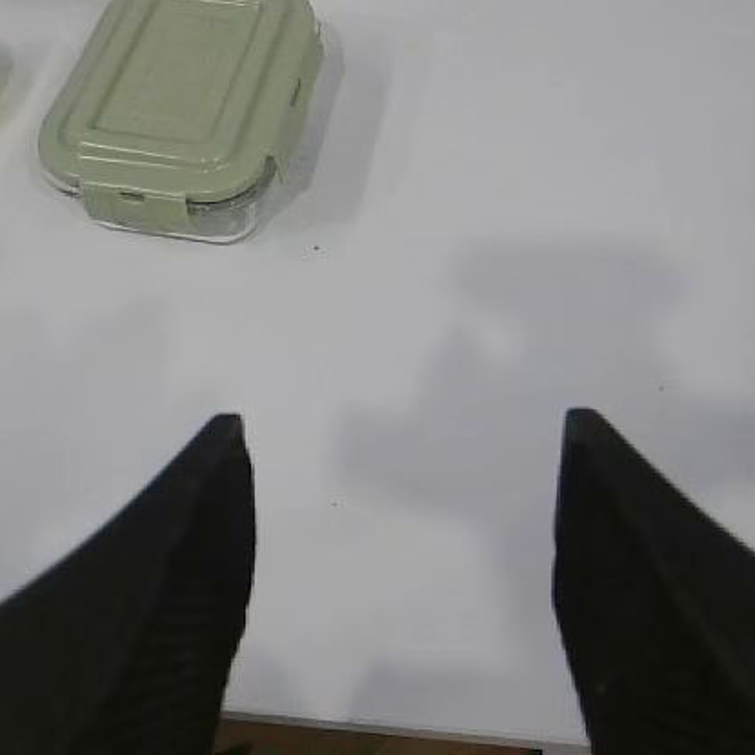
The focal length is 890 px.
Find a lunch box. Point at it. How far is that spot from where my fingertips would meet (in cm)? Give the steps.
Where the fingertips would meet: pixel (399, 472), depth: about 12.1 cm
Lunch box: pixel (182, 104), depth: about 40.0 cm
Forward = object depth - fingertip depth = 40.0 - 12.1 = 27.9 cm
Right of the fingertips: about -10.0 cm
Down from the fingertips: about -10.6 cm
Total distance = sqrt(forward^2 + right^2 + down^2) = sqrt(27.9^2 + (-10.0)^2 + (-10.6)^2) = 31.5 cm
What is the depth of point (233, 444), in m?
0.106
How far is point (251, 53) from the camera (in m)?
0.418
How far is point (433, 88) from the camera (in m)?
0.486
